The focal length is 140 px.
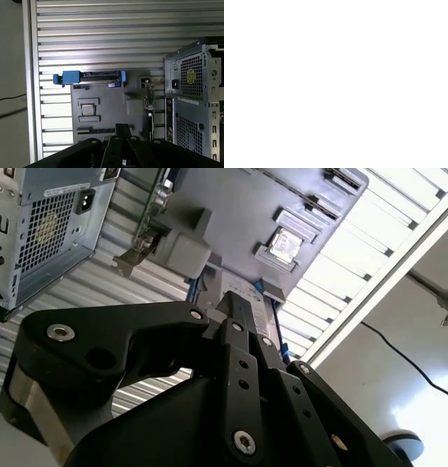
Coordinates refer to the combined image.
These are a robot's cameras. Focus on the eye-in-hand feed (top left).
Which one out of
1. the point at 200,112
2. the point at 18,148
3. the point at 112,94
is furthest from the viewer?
the point at 18,148

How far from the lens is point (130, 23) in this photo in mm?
376

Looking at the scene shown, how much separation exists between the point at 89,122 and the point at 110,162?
0.30 metres

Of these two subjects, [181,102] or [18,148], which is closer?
[181,102]

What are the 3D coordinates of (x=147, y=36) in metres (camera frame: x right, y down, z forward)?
(0.096, -0.135, 0.378)

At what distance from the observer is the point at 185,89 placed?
0.30m

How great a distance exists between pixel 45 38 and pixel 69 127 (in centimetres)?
25.3

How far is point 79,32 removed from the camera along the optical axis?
1.234ft

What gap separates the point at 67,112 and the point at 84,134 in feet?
0.25

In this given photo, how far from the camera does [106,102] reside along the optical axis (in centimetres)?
37.2

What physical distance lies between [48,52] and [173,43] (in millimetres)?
345

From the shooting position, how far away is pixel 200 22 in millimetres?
377

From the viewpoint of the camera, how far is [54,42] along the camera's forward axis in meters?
0.38

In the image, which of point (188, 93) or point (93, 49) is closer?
point (188, 93)

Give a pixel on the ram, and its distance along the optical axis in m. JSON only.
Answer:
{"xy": [96, 130], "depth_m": 0.368}

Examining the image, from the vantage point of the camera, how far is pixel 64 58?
376mm

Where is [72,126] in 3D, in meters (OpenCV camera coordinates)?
(-0.106, 0.112, 0.371)

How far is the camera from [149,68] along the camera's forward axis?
380 millimetres
